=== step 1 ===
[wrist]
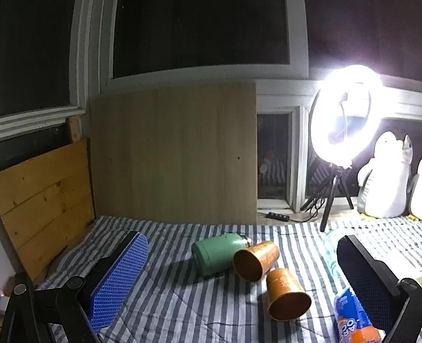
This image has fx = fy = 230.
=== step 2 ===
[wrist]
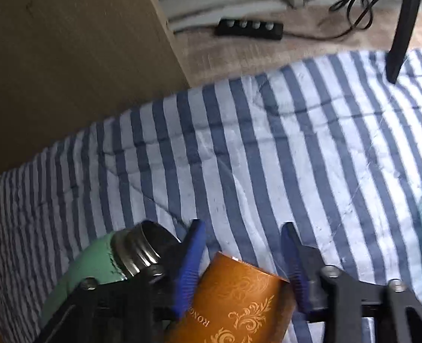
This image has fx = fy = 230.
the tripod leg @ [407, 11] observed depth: 9.6 centimetres.
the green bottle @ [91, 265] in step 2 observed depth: 12.3 centimetres.
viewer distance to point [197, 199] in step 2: 16.4 centimetres.
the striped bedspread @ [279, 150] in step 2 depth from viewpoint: 15.7 centimetres.
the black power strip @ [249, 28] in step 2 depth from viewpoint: 20.3 centimetres.
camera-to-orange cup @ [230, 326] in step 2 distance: 7.8 centimetres.
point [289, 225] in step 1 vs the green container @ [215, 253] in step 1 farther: Point [289, 225] in step 1.
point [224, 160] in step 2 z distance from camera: 16.5 centimetres.
